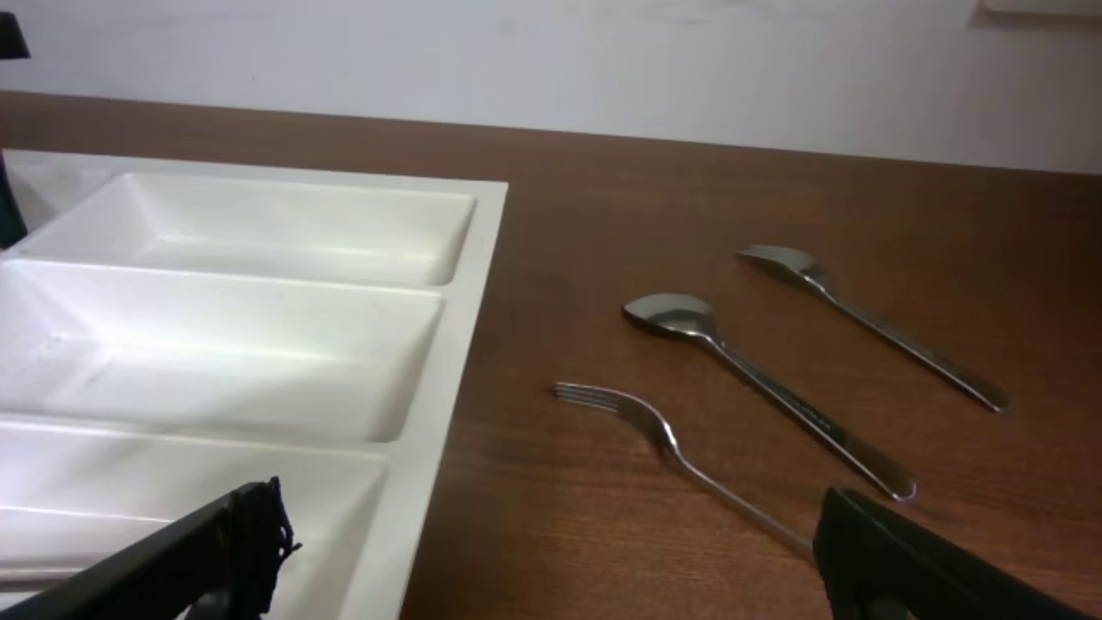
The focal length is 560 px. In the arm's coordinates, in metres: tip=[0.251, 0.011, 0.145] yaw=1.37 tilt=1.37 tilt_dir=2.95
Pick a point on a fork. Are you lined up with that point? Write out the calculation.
Fork: at (789, 264)
Spot straight below the gripper: below the image
Gap right in the image ≈ 0.168 m
Gap up in the image ≈ 0.287 m
Image right, in the arm's axes = (cos(yaw), sin(yaw)) = (cos(1.37), sin(1.37)) = (0.199, 0.980)
Image up, in the arm's axes = (-sin(yaw), cos(yaw)) = (-0.980, 0.199)
Move = gap right × image right + gap up × image up = 0.168 × (0.199, 0.980) + 0.287 × (-0.980, 0.199) = (-0.248, 0.222) m
New position = tip + move = (0.251, 0.011) + (-0.248, 0.222) = (0.003, 0.233) m
Distance to move = √((-0.248)² + 0.222²) = 0.333 m
Lined up (within 0.02 m)? 0.333 ≥ 0.02, so no
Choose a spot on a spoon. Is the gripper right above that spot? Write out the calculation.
Spoon: at (667, 312)
Spot straight below the gripper: below the image
Gap right in the image ≈ 0.072 m
Gap up in the image ≈ 0.233 m
Image right, in the arm's axes = (cos(yaw), sin(yaw)) = (cos(1.37), sin(1.37)) = (0.199, 0.980)
Image up, in the arm's axes = (-sin(yaw), cos(yaw)) = (-0.980, 0.199)
Move = gap right × image right + gap up × image up = 0.072 × (0.199, 0.980) + 0.233 × (-0.980, 0.199) = (-0.214, 0.117) m
New position = tip + move = (0.251, 0.011) + (-0.214, 0.117) = (0.037, 0.128) m
Distance to move = √((-0.214)² + 0.117²) = 0.244 m
Lined up (within 0.02 m)? 0.244 ≥ 0.02, so no
